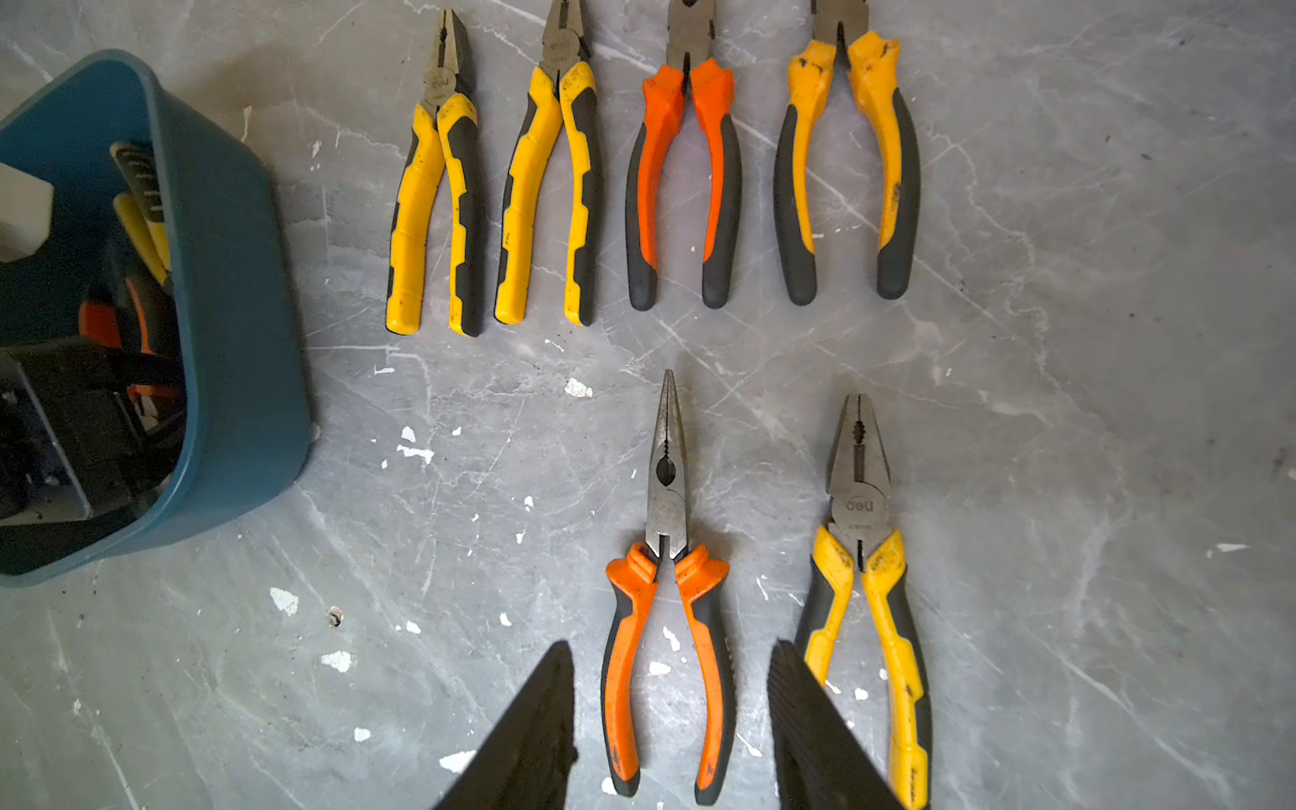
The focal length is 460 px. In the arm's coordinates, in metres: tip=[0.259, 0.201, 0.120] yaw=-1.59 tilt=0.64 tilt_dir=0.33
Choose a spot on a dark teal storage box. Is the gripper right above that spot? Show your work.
Dark teal storage box: pixel (231, 316)
Spot straight below the gripper: (720, 572)
Gap right in the image ≈ -0.238 m
Gap up in the image ≈ 0.106 m
Image right, in the arm's axes = (cos(yaw), sin(yaw)) = (cos(-1.59), sin(-1.59)) = (-0.019, -1.000)
Image up, in the arm's axes = (-sin(yaw), cos(yaw)) = (1.000, -0.019)
Move = gap right · image right + gap up · image up = -0.238 · (-0.019, -1.000) + 0.106 · (1.000, -0.019) = (0.111, 0.236) m
Target = tip + move = (0.259, 0.201) + (0.111, 0.236) = (0.370, 0.437) m
Length of the move = √(0.111² + 0.236²) = 0.261 m
Lined up (within 0.02 m)? 0.261 ≥ 0.02, so no
